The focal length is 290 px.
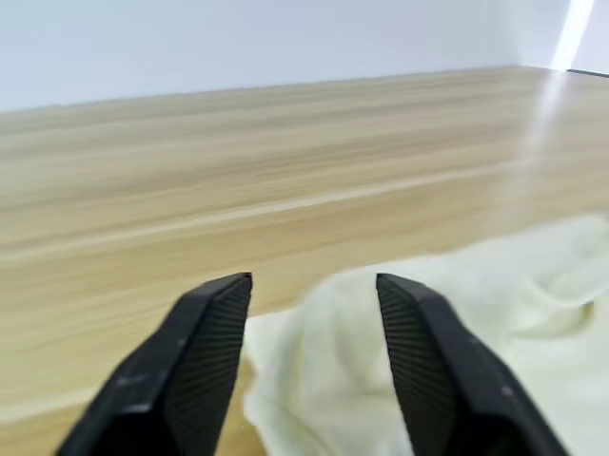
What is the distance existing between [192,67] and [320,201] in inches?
14.64

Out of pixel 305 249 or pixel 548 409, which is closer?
pixel 548 409

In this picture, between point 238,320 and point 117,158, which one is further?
point 117,158

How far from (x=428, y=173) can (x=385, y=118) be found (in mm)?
168

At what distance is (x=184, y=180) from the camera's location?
280 millimetres

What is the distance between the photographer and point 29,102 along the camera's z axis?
0.415 meters

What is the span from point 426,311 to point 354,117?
1.338 feet

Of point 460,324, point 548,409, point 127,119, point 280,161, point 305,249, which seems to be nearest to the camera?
point 460,324

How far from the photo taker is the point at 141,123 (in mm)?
407

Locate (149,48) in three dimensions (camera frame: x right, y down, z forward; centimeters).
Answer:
(-23.3, -28.9, 42.1)

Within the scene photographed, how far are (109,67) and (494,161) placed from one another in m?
0.532

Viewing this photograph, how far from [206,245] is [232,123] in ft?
0.860

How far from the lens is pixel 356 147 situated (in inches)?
13.31

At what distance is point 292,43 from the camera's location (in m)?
0.473

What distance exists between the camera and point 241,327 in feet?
0.300

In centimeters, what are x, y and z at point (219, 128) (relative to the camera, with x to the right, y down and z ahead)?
(-12.0, -15.8, 38.6)

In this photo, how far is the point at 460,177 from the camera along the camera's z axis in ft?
0.941

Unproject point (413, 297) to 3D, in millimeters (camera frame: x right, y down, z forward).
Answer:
(27, 14, 75)

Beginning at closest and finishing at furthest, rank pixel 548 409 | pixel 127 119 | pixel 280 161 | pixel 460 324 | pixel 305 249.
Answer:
1. pixel 460 324
2. pixel 548 409
3. pixel 305 249
4. pixel 280 161
5. pixel 127 119

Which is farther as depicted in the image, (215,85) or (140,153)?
(215,85)

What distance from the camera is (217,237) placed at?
0.716ft

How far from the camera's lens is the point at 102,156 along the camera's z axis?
0.327 m

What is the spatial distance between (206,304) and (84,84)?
0.535 metres
